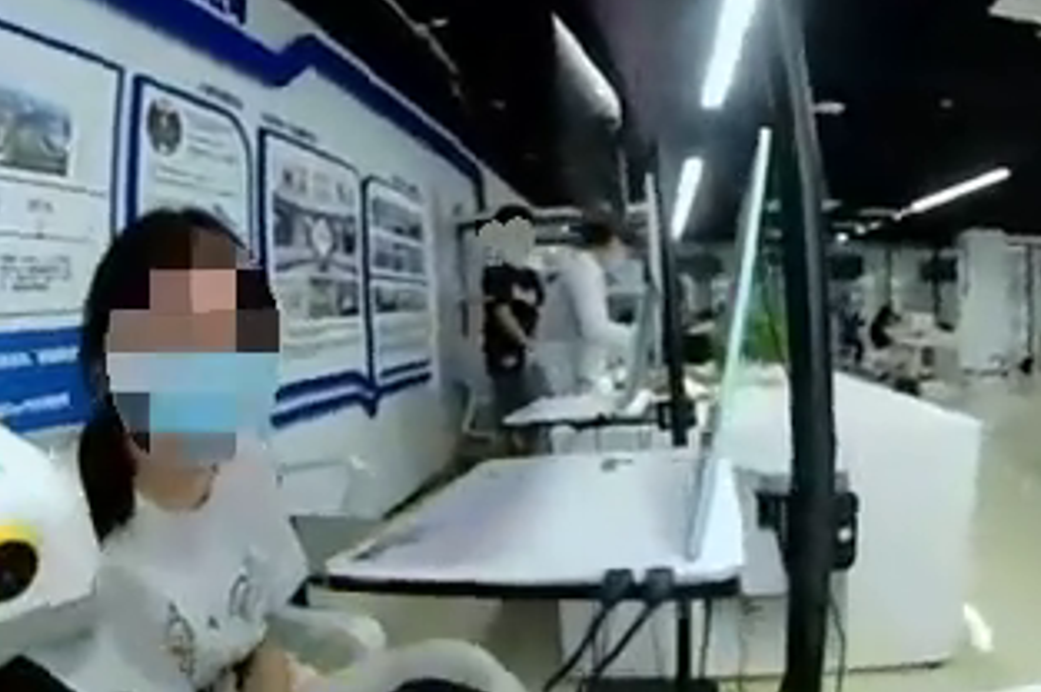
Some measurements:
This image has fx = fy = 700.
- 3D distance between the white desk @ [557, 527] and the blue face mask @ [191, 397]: 35cm.
